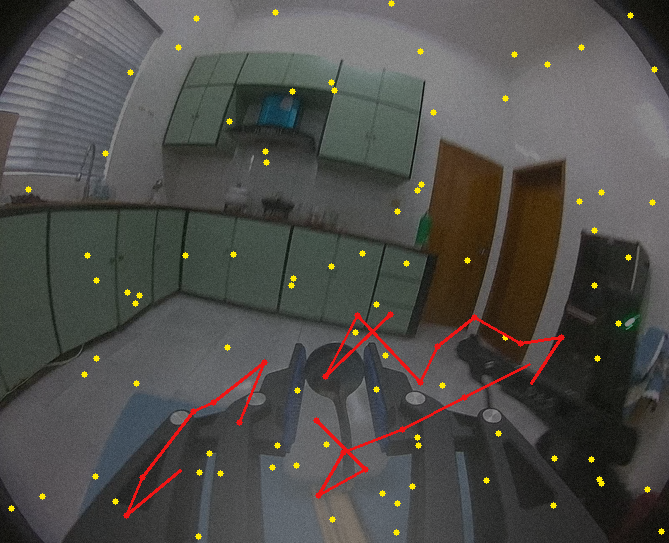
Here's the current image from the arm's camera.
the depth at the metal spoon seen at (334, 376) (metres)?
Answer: 0.12
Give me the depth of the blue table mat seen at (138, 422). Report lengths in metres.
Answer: 0.25
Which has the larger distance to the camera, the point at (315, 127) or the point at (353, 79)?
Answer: point at (315, 127)
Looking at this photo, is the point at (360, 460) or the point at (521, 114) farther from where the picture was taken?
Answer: point at (521, 114)
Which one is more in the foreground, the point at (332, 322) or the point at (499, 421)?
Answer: point at (499, 421)
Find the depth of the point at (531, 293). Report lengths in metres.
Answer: 1.94
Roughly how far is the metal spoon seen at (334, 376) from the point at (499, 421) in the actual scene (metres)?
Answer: 0.08
